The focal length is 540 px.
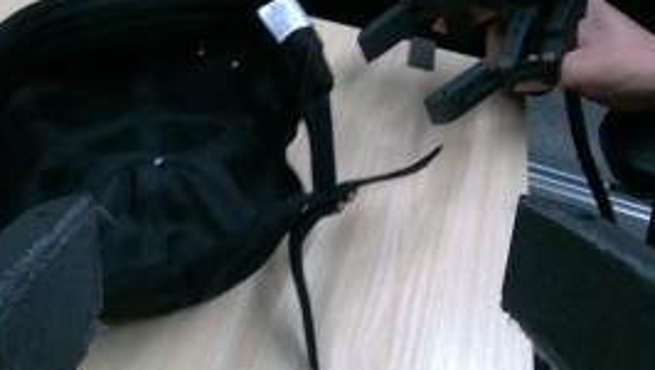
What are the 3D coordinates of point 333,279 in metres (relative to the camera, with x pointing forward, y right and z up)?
(0.282, 0.002, -0.050)

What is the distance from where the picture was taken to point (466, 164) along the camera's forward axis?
1.219ft

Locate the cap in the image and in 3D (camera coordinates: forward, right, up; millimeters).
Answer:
(141, 129), at (329, -119, 35)

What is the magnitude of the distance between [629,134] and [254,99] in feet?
0.870

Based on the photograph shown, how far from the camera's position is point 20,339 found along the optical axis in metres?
0.065

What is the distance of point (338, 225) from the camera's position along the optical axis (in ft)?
1.016

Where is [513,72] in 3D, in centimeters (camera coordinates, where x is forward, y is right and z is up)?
(31.8, 10.3, 6.3)

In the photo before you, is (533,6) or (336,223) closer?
(336,223)

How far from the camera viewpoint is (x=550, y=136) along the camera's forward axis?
1607 mm

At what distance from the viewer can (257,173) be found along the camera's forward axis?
0.313 meters

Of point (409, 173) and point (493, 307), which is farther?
point (409, 173)

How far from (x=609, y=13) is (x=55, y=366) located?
16.24 inches

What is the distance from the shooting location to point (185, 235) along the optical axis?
28.0cm

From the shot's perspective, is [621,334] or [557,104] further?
[557,104]

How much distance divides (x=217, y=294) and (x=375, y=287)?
0.083m

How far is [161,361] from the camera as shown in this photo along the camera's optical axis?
0.231m

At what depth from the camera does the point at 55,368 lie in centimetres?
7.5

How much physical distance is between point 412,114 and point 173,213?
19.8cm
